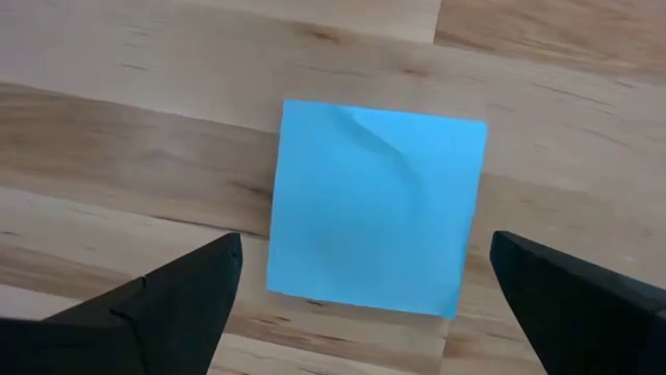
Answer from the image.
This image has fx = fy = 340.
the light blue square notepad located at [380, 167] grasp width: 7.5cm
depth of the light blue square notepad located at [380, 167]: 12.6cm
